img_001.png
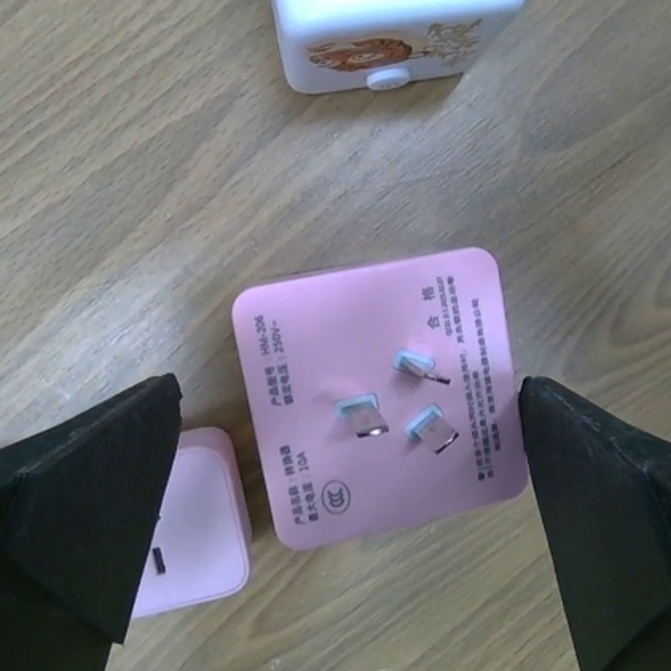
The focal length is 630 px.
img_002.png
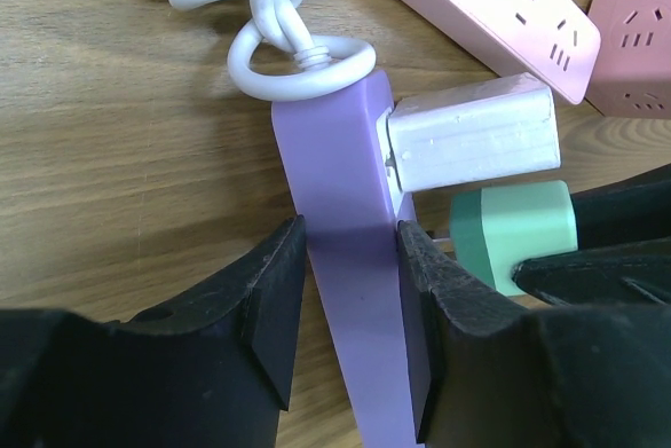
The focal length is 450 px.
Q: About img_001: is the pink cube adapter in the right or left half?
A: Left.
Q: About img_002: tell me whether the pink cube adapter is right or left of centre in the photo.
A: Right.
